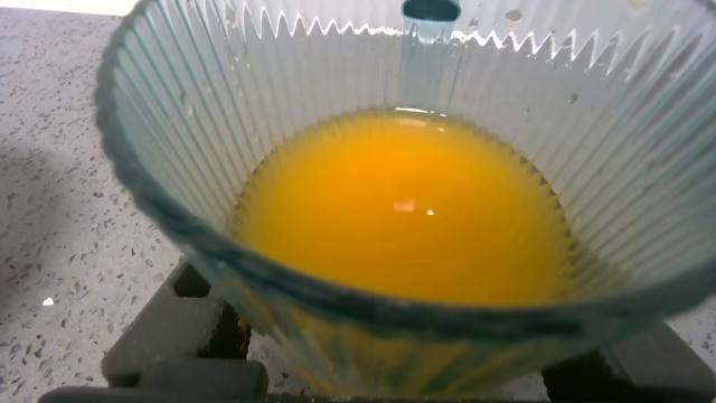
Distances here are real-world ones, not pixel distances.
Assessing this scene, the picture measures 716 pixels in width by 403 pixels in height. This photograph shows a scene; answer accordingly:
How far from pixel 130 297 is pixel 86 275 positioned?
0.023 m

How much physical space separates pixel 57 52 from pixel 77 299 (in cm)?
20.9

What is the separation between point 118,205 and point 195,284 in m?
0.116

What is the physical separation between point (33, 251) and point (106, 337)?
0.194ft

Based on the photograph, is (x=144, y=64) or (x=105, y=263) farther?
(x=105, y=263)

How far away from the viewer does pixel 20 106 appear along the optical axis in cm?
21.4

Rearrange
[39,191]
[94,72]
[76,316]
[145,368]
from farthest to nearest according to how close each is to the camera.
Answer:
[94,72], [39,191], [76,316], [145,368]

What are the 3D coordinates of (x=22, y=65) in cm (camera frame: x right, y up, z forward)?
(-22.3, 9.4, 24.1)

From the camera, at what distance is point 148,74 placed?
0.240 feet

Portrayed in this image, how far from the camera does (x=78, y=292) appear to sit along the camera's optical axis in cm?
14.2

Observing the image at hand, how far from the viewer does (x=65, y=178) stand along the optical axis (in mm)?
179

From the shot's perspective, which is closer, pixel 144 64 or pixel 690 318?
pixel 144 64

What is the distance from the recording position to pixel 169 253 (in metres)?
0.152

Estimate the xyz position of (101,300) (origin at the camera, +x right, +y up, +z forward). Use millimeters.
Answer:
(-99, -37, 140)

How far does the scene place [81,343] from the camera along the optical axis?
0.129 m

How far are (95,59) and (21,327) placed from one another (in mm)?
191

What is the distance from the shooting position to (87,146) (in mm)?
193

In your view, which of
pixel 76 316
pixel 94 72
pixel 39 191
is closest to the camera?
pixel 76 316

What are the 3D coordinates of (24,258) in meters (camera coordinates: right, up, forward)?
(-0.139, -0.022, 0.151)

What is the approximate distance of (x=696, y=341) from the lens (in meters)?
0.131

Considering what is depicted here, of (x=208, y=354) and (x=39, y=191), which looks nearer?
(x=208, y=354)

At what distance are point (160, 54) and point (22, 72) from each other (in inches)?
9.62

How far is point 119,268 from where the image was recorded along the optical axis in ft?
0.486
